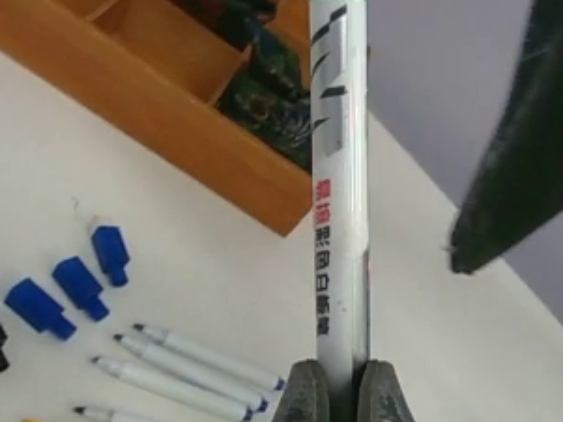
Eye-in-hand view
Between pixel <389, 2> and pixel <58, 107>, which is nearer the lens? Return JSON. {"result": "pixel <58, 107>"}
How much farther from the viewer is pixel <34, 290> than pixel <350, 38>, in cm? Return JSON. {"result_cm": 22.2}
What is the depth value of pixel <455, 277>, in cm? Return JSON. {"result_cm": 59.5}
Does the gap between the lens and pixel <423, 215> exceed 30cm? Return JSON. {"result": true}
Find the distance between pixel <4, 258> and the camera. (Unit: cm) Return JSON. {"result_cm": 36.5}
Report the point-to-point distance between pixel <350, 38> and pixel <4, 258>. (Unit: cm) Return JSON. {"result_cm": 28.4}
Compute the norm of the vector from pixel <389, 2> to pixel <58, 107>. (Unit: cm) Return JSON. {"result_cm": 40.1}
